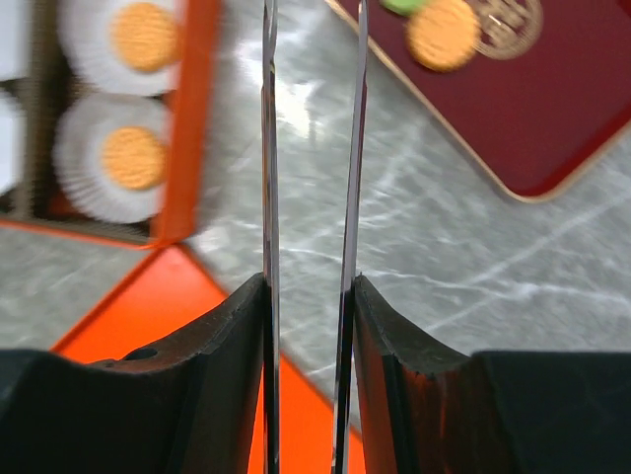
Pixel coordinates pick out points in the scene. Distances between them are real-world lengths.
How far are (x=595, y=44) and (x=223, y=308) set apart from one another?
324 millimetres

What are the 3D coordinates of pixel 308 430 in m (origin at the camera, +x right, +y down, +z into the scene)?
(-0.013, 0.165, 0.326)

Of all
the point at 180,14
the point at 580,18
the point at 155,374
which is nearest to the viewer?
the point at 155,374

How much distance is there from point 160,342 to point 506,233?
28.1cm

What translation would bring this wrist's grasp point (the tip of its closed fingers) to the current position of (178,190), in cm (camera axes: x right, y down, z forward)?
(-9.6, -5.0, 12.2)

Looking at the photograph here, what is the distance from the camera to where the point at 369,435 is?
0.09 m

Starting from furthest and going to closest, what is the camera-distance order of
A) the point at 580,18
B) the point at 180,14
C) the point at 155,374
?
the point at 580,18, the point at 180,14, the point at 155,374

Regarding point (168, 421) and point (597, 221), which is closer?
point (168, 421)

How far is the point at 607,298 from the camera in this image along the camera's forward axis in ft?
0.99

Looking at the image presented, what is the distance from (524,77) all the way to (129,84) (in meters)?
0.29

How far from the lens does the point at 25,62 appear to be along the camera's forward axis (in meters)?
0.29

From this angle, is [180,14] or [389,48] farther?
[389,48]

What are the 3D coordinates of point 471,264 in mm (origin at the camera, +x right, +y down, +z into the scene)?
(117, 23, 305)

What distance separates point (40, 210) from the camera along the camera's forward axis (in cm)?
27.8

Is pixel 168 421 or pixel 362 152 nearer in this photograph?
pixel 168 421

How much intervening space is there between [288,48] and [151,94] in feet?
0.35

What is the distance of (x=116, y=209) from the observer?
298 millimetres

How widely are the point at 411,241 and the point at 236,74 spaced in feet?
0.61

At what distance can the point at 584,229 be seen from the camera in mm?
297

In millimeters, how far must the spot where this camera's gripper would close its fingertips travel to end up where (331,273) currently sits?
163

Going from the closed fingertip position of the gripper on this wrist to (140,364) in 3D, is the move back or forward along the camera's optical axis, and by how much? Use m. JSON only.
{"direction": "back", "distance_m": 0.085}

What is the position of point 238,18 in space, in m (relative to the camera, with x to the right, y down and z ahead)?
(-0.064, -0.163, 0.290)

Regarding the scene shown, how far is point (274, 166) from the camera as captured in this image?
0.993 feet

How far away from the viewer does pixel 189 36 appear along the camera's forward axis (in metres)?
0.25

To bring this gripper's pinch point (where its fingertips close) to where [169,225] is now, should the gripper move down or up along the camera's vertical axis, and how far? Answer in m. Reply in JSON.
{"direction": "up", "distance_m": 0.025}

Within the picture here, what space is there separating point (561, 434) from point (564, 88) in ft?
1.06

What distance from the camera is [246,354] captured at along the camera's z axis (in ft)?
0.34
